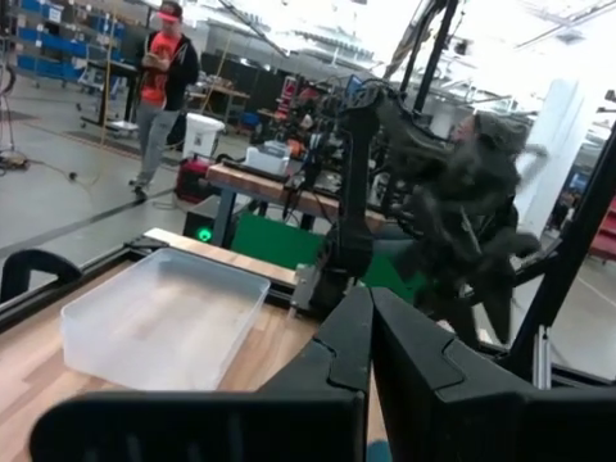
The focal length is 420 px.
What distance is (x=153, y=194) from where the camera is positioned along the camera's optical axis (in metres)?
3.91

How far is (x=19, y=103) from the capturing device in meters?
5.41

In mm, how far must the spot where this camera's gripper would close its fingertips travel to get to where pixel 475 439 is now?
63

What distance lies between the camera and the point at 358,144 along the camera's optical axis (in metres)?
0.73

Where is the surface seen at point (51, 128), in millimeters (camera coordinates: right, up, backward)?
(-3022, 1208, -5086)

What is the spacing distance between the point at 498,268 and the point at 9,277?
25.57 inches

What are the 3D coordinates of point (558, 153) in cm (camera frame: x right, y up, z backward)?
(275.1, 85.2, -436.9)

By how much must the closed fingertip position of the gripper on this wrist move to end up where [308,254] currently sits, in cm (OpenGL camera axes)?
(-1.1, -7.9, -162.3)

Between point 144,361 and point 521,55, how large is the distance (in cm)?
523.9

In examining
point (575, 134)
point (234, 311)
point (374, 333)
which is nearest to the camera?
point (374, 333)

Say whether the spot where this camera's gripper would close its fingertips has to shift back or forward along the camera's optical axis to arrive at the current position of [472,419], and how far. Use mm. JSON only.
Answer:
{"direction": "back", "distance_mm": 62}

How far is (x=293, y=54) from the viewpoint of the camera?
5006 mm

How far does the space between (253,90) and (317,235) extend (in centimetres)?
377.5

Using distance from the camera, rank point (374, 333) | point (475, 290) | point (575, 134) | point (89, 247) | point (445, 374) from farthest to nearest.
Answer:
point (575, 134)
point (89, 247)
point (475, 290)
point (374, 333)
point (445, 374)

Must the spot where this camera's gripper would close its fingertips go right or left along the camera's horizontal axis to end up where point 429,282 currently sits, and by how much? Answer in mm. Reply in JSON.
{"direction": "right", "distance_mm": 126}

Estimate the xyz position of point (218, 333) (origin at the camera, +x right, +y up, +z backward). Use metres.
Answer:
(-0.129, -0.149, -0.614)

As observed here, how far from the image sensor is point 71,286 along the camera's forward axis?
1.997ft

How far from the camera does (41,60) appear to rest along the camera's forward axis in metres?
5.33

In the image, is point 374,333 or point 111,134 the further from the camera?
point 111,134

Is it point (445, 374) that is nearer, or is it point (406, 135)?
point (445, 374)

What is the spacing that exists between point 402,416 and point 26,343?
0.55 metres

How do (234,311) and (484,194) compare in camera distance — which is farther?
(234,311)

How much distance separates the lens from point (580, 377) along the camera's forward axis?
0.74m

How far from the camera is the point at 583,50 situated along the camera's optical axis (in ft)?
13.81

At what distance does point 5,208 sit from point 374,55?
3884 millimetres

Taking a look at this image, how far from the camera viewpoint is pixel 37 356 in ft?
1.58

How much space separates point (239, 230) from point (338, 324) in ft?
5.54
